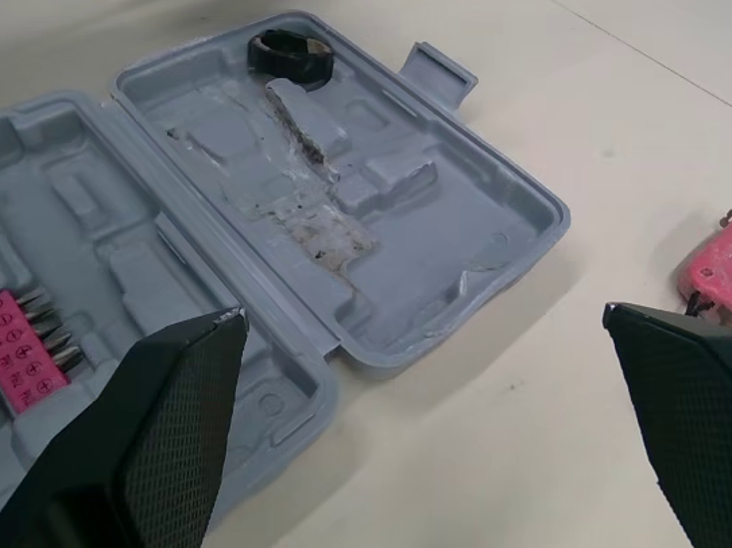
1. Which is farther away in this picture, pixel column 132, row 135 or pixel column 646, row 342?
Pixel column 132, row 135
2. Pick the nearer of pixel column 436, row 412 and pixel column 312, row 195.
Pixel column 436, row 412
3. I'm checking: pixel column 418, row 426 further than 8 cm from the camera?
Yep
4. distance from camera to pixel column 330, row 315?
19.1 cm
5. What distance is pixel column 512, row 341 from the camera at?
20.7 cm
6. Can you estimate how far pixel column 436, row 412 is from pixel column 132, row 135?
17.7 cm
